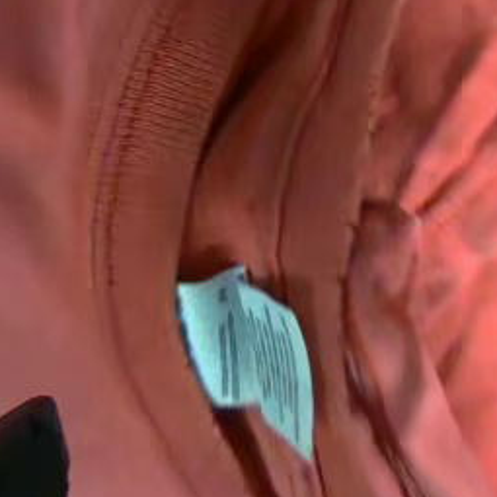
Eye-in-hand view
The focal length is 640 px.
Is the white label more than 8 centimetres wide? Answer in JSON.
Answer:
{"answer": false}
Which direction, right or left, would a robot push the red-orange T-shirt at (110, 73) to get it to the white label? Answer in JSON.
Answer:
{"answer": "right"}
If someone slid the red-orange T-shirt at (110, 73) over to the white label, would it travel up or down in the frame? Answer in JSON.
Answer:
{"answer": "down"}
